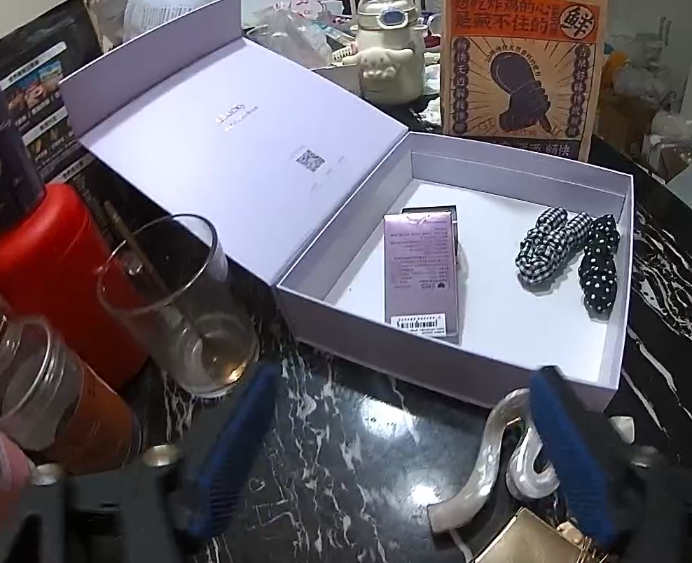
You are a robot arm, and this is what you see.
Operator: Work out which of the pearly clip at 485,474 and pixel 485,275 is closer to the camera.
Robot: The pearly clip at 485,474
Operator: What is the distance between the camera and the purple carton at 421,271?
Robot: 29.9 centimeters
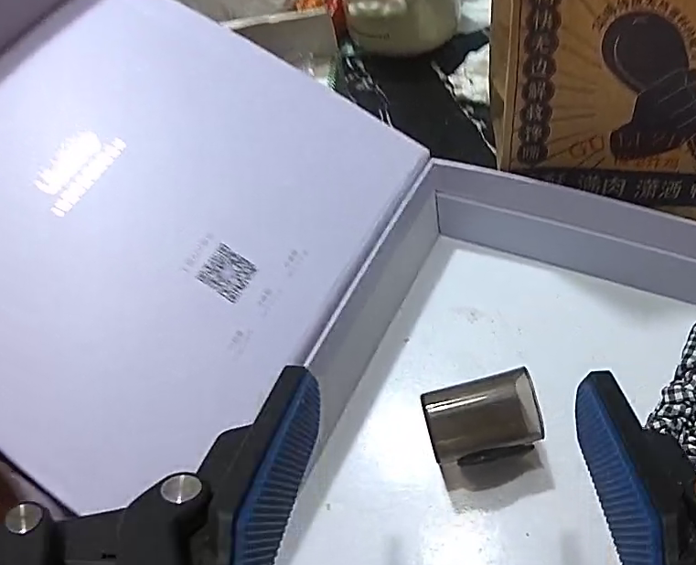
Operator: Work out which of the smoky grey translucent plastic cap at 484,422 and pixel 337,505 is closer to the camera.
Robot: The smoky grey translucent plastic cap at 484,422
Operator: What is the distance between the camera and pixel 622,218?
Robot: 23.9 centimeters
